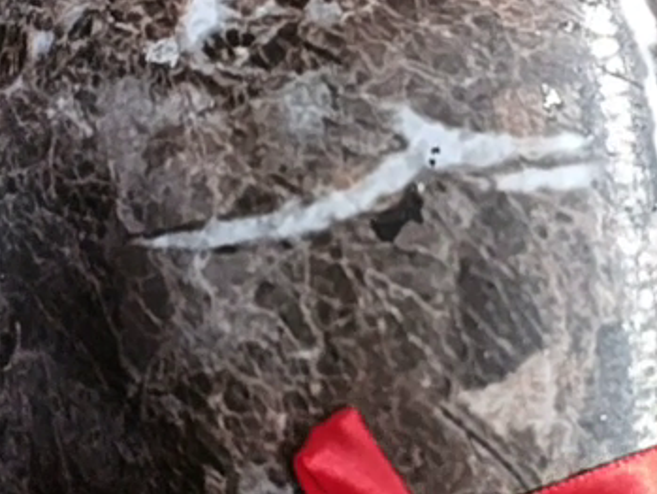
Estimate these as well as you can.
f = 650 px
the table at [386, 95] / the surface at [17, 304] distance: 7.0 cm
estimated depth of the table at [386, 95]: 9.6 cm
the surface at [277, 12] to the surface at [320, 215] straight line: 3.4 cm
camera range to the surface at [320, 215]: 9.6 cm
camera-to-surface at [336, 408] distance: 9.5 cm
